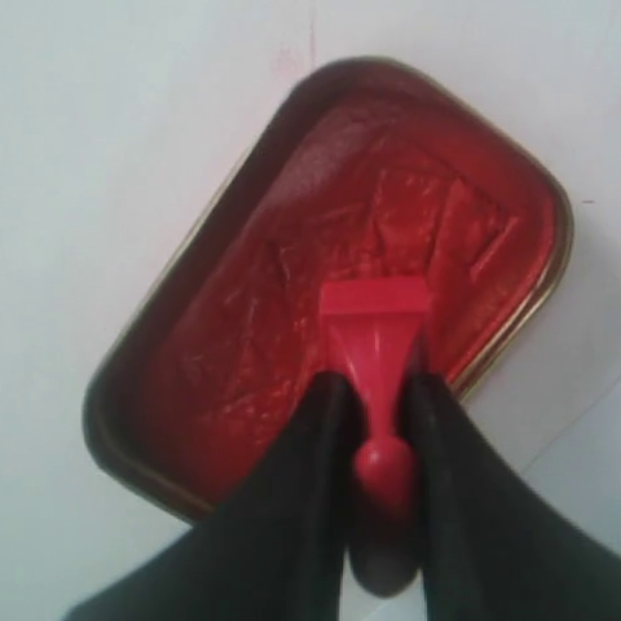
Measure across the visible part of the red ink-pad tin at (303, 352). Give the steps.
Physical span ≈ 13.7 cm
Opposite edges: (185, 516), (476, 115)
Span in the image = sqrt((476 - 185)^2 + (516 - 115)^2) = 495 px
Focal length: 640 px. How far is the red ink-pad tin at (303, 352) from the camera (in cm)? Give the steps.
Distance = focal length * physical span / span in the image = 640 * 13.7 / 495 = 17.7 cm
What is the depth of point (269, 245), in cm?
16.8
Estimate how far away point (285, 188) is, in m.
0.166
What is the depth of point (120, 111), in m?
0.164
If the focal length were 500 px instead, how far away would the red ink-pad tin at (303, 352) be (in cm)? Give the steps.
Distance = focal length * physical span / span in the image = 500 * 13.7 / 495 = 13.8 cm
